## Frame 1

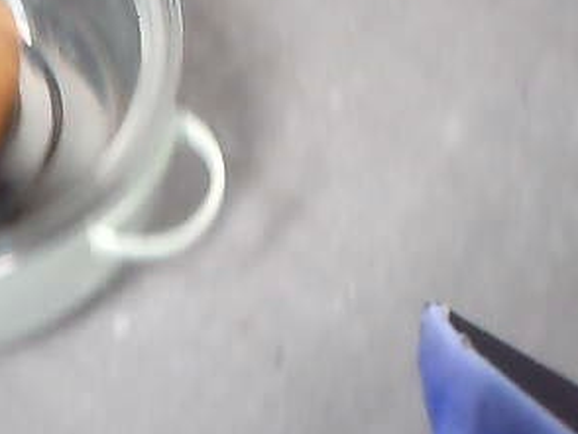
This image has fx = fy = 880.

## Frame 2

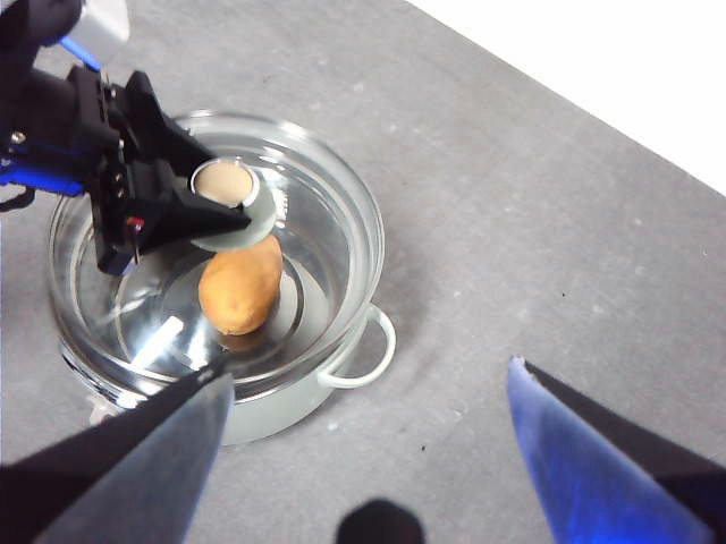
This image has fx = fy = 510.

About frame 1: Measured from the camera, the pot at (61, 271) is 377 mm away.
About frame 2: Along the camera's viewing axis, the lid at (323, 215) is 436 mm out.
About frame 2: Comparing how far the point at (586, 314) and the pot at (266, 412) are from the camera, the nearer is the pot at (266, 412).
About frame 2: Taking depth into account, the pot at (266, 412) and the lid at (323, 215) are 167 mm apart.
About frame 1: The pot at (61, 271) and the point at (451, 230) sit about 248 mm from each other.
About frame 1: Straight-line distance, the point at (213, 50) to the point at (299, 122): 70 mm.
